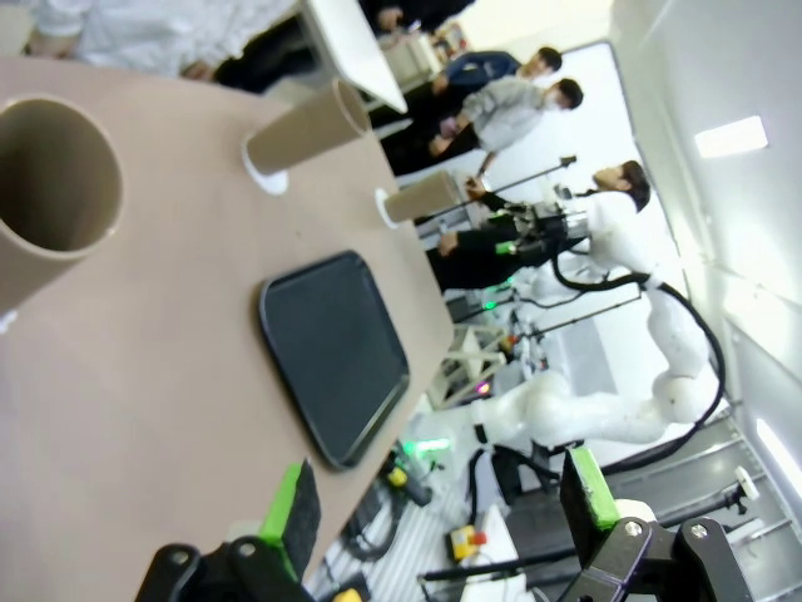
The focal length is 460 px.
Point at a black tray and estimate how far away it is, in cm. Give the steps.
Location: (330, 332)
Opposite edges: (302, 269), (374, 435)
Apparent size = sqrt((374 - 302)^2 + (435 - 269)^2) = 181 px
Actual size: about 26.1 cm
Distance from the camera = focal length * actual size / apparent size = 460 * 26.1 / 181 = 66.3 cm
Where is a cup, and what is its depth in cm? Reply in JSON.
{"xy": [332, 118], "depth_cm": 53.3}
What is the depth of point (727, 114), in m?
2.094
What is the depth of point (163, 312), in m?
0.387
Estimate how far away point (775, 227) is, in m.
2.066
